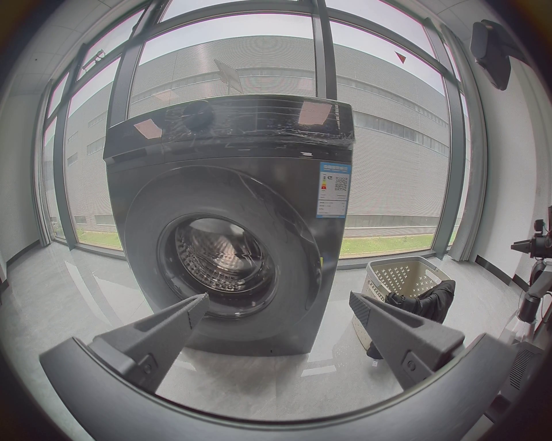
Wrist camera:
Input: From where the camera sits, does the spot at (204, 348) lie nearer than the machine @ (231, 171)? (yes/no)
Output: No
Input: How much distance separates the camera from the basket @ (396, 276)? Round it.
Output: Approx. 59 centimetres
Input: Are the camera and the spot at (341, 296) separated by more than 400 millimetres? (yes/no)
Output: Yes
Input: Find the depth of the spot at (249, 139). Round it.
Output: Approx. 23 centimetres
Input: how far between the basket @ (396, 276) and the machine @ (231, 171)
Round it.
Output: Approx. 84 centimetres
